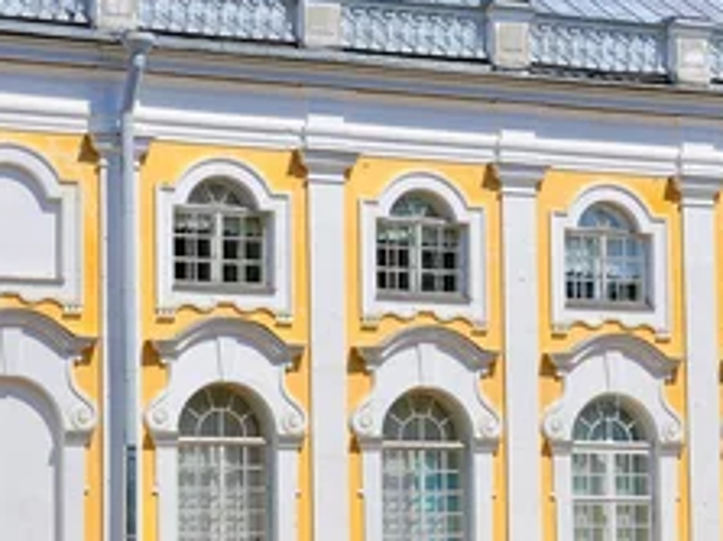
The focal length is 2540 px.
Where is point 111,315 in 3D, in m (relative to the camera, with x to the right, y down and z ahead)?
(-2.95, 0.54, 30.18)

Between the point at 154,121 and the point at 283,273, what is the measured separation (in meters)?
2.43

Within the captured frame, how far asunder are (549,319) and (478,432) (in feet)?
6.12

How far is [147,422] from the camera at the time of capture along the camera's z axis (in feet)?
98.9

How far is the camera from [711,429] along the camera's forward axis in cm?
3316

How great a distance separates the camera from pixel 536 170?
32.8 m

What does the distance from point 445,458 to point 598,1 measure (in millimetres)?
8692

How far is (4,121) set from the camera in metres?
30.0

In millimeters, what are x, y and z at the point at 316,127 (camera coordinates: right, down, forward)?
(-560, -1765, 31569)

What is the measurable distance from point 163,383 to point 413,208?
13.7ft

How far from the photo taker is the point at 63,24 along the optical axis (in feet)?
100

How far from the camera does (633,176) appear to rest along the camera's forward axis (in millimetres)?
33354

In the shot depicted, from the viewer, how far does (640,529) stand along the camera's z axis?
32.9 metres

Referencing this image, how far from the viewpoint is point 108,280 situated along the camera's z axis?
30.2 meters

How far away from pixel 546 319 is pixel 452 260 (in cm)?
143

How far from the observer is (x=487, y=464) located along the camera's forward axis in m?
31.9

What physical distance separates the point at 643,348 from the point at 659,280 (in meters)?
0.97

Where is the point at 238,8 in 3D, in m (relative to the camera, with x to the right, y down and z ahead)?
(-1.52, -3.25, 31.63)
